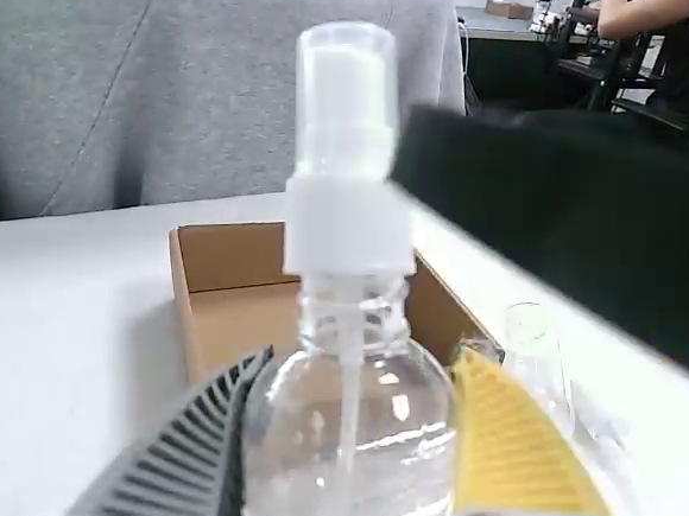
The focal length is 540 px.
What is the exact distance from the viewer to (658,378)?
0.37 metres

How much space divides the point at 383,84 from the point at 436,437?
0.206 ft

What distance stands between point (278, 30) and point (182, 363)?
0.29m

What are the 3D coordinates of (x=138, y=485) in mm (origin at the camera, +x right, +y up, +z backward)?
(-31, -34, -81)

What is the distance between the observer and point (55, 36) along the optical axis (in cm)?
39.8

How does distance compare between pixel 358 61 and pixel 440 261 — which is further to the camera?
pixel 440 261

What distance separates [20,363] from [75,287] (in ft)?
0.27

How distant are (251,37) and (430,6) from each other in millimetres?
185

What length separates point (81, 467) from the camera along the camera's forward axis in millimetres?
277

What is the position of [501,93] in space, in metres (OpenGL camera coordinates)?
(0.651, 0.683, -2.229)

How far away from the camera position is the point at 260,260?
1.332 feet

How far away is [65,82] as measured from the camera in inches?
16.56

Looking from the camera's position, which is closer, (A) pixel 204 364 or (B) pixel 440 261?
(A) pixel 204 364

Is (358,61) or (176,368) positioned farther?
(176,368)

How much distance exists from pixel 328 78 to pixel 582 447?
30.5 centimetres

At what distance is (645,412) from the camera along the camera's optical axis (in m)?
0.34

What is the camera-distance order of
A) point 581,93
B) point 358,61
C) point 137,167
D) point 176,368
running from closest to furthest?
point 358,61, point 176,368, point 137,167, point 581,93

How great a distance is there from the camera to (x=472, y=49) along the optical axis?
6.929ft

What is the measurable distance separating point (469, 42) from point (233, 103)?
6.092ft

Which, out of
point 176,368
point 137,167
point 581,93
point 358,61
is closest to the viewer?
point 358,61

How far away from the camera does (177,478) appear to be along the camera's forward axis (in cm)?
8.3

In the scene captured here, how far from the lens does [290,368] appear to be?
97 millimetres

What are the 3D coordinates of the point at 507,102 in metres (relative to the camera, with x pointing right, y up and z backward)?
(0.681, 0.649, -2.248)
